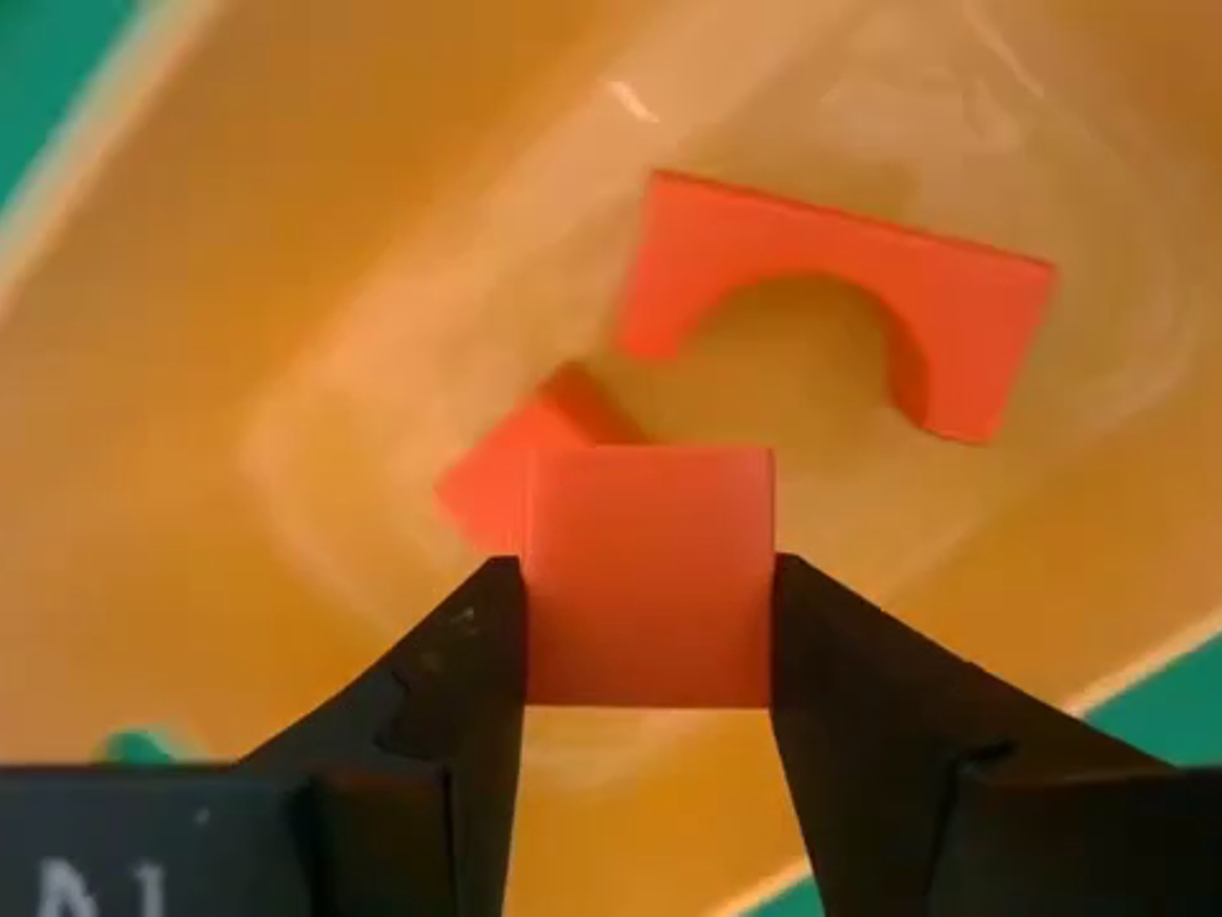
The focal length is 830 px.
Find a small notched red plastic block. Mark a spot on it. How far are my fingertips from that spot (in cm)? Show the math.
Where the fingertips would meet: at (637, 611), depth ≈ 11.0 cm
Small notched red plastic block: at (647, 561), depth ≈ 10.2 cm
Forward = object depth - fingertip depth = 10.2 - 11.0 = -0.8 cm
Right of the fingertips ≈ 0.1 cm
Down from the fingertips ≈ -0.7 cm
Distance = √(forward² + right² + down²) = √((-0.8)² + 0.1² + (-0.7)²) = 1.1 cm
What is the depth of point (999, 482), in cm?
15.5
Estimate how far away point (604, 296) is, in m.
0.16
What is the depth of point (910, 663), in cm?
7.5
